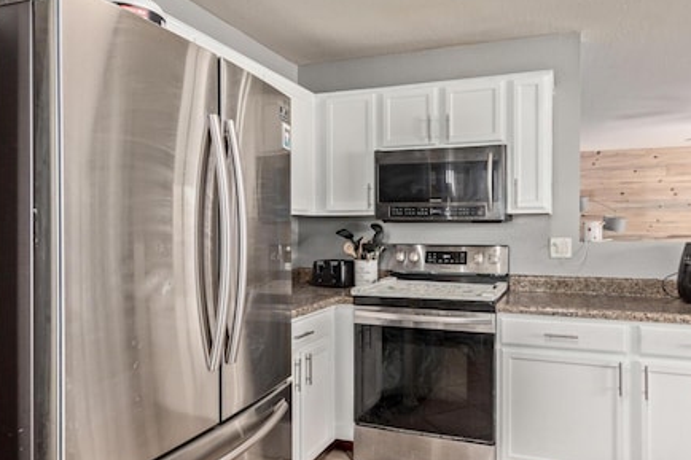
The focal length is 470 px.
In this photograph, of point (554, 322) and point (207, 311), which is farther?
point (554, 322)

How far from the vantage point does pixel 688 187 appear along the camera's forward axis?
18.6 ft

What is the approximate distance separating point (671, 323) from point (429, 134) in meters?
1.56

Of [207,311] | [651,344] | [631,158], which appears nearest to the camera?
[207,311]

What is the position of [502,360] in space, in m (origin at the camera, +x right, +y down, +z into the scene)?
(0.78, 0.64, 2.26)

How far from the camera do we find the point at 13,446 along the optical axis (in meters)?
1.05

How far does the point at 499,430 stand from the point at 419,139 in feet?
5.32

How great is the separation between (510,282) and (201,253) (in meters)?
1.98

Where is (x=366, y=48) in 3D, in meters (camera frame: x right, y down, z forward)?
(0.15, -1.15, 3.01)

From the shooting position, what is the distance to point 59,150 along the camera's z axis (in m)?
1.02

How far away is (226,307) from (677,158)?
6.50m

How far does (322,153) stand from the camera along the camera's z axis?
3024 millimetres

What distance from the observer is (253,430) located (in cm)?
154

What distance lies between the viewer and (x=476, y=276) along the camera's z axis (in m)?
2.79

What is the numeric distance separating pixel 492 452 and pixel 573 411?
17.1 inches

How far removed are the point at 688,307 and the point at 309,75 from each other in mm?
2685

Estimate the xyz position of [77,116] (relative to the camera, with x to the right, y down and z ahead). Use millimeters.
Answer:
(-540, -232, 1042)

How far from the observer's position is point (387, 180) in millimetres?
2767

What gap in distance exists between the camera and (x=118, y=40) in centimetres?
113

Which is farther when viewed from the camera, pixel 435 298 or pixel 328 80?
pixel 328 80

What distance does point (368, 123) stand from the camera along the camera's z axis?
9.45ft

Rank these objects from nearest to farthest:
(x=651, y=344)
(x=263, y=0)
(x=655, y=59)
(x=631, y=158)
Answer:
(x=651, y=344)
(x=263, y=0)
(x=655, y=59)
(x=631, y=158)
